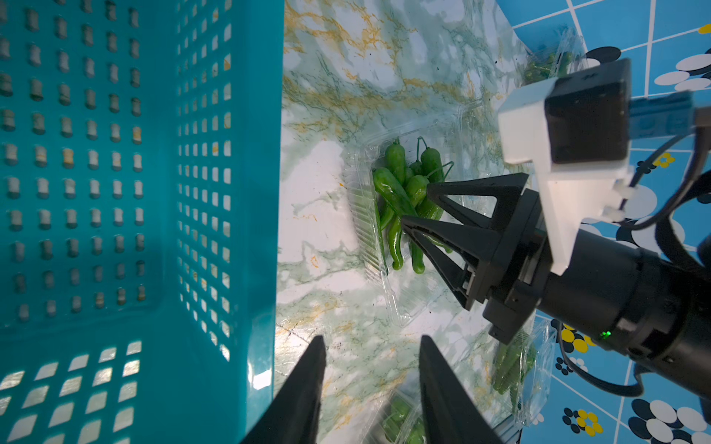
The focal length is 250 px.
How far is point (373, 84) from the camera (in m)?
0.255
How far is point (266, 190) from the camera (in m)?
0.101
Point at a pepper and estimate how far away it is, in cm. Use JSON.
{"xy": [393, 236], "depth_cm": 26.8}
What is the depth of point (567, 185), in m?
0.124
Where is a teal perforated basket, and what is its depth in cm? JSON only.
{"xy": [142, 88], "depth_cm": 14.8}
